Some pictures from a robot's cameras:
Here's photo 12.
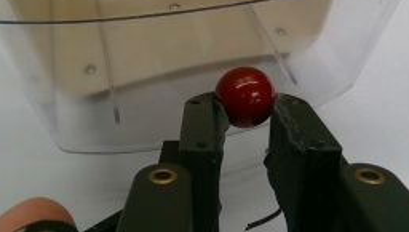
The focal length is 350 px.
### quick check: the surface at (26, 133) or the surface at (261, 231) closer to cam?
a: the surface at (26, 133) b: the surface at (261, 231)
b

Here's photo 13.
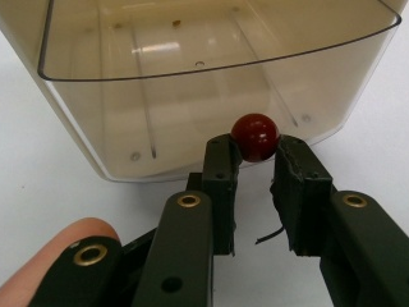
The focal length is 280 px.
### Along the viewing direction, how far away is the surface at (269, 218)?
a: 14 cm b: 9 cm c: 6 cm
a

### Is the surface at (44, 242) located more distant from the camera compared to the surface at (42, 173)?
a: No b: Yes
a

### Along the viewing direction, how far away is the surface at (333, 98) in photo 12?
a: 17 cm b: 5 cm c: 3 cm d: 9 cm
a

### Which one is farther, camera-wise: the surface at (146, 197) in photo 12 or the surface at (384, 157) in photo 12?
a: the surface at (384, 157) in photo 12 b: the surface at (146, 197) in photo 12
a

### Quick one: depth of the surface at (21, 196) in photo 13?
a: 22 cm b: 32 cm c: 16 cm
c

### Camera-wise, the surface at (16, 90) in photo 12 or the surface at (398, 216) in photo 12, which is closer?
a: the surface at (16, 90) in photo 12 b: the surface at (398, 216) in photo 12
b

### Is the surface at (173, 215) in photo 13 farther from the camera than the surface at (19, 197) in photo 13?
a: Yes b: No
b

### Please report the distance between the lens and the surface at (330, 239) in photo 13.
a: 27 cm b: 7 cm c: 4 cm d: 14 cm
b

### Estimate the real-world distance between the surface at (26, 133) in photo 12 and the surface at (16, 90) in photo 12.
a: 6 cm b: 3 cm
b

